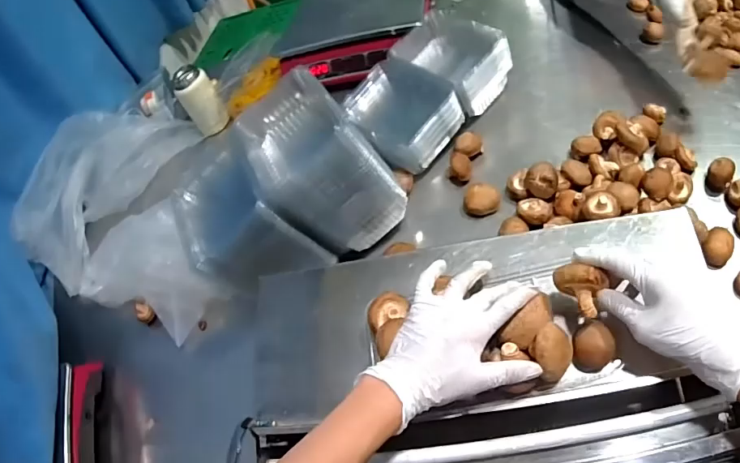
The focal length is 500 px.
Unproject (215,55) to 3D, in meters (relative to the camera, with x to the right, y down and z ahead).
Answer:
(-0.566, -0.603, 1.609)

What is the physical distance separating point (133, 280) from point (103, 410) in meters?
0.239

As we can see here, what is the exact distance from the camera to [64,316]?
0.925 meters

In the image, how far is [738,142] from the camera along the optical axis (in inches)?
25.36

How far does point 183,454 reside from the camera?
0.674m

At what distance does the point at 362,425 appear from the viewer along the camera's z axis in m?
0.356

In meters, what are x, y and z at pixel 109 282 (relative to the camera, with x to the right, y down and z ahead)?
(-0.489, 0.079, 0.827)

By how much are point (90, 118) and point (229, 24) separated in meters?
0.827

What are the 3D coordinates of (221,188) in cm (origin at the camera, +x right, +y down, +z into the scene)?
(-20.1, -5.8, 64.3)

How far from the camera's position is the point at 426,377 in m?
0.384

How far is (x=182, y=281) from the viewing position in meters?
0.739

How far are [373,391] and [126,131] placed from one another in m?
0.896

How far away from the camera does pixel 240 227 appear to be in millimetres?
595

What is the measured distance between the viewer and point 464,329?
0.406 metres

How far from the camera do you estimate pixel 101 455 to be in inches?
28.22

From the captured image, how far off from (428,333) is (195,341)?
1.679 ft
